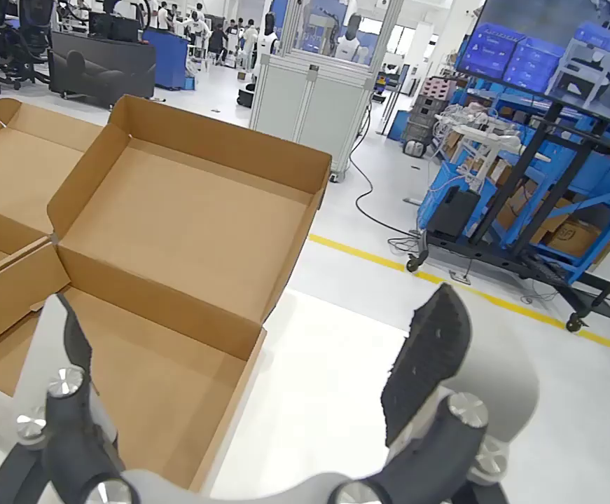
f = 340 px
A string stretched from the spot at (308, 44) to the spot at (387, 23) would measure 0.73 metres.
From the lens, the spot at (536, 44) is about 1.67 metres away.
Looking at the spot at (320, 144) and the spot at (276, 338), the camera sits closer to the spot at (276, 338).
The spot at (387, 23) is at a depth of 2.66 metres.
